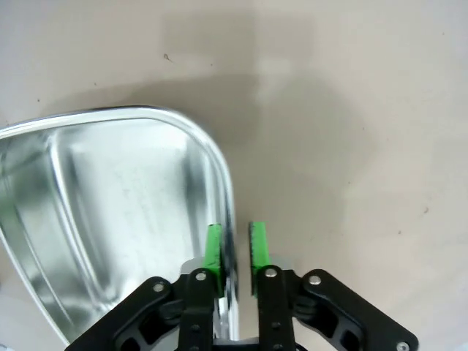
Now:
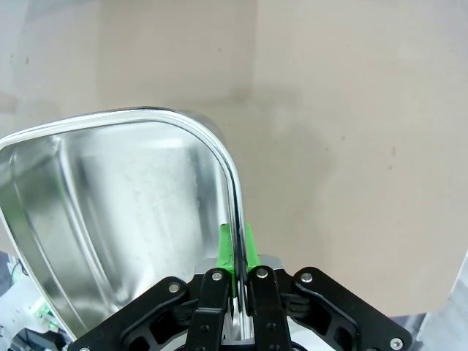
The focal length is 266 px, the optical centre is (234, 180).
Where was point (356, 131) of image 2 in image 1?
[447, 194]
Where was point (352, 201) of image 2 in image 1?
[420, 286]
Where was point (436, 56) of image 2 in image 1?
out of view
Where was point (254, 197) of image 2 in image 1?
hidden
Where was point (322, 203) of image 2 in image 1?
[380, 300]
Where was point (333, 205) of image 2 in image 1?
[394, 298]
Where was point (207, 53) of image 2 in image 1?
[138, 68]
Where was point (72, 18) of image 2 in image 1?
out of view
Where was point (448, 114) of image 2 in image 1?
out of view
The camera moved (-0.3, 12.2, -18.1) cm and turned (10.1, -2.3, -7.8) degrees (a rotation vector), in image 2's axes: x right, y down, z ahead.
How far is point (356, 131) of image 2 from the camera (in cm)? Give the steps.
In image 1: (447, 194)
Lens distortion: too large to triangulate
Depth by eye ≈ 31.9 cm
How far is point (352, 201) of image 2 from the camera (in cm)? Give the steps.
In image 1: (420, 286)
Lens distortion: too large to triangulate
Depth by eye ≈ 34.0 cm
